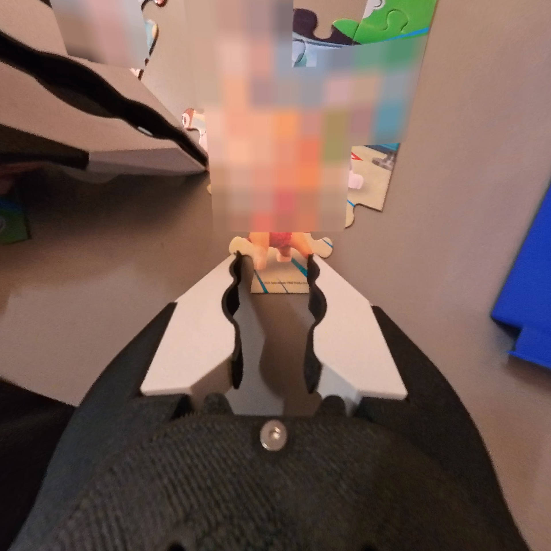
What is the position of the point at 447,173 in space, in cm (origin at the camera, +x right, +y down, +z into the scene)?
(11.4, -6.8, 15.3)

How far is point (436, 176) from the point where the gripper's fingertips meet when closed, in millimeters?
118

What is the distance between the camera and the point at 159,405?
5.9cm

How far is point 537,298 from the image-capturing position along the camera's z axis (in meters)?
0.126

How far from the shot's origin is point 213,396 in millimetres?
60

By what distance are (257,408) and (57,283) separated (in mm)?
164

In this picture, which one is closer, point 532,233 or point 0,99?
point 0,99

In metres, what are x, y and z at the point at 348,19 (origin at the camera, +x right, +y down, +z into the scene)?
(0.048, -0.169, 0.153)

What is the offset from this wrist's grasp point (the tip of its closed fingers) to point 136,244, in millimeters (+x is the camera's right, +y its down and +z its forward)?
(-96, -7, 7)

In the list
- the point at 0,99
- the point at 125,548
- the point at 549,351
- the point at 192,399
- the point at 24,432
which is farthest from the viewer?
the point at 24,432

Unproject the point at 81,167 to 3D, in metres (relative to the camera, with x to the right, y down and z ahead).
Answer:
(-0.090, -0.050, 0.107)

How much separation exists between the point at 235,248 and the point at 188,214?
0.040 metres

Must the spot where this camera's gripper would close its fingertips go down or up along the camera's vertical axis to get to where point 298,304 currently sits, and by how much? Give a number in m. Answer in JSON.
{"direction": "down", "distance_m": 0.034}

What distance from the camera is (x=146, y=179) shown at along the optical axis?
0.522 feet

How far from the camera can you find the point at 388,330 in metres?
0.081

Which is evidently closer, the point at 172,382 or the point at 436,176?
the point at 172,382

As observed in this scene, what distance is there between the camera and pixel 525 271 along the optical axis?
0.140 metres

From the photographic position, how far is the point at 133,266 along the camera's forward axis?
0.160 m

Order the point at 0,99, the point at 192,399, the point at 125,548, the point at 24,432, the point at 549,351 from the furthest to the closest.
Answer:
the point at 24,432 > the point at 549,351 > the point at 0,99 > the point at 192,399 > the point at 125,548

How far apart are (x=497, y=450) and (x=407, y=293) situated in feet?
0.394

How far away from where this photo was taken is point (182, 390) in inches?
2.45

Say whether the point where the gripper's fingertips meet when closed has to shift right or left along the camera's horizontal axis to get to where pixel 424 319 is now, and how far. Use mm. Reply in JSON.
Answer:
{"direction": "right", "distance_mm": 100}

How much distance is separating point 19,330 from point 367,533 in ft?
0.760

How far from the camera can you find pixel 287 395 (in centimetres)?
15.9

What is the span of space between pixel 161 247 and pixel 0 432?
0.145 metres

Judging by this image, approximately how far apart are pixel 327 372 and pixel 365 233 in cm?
11.3
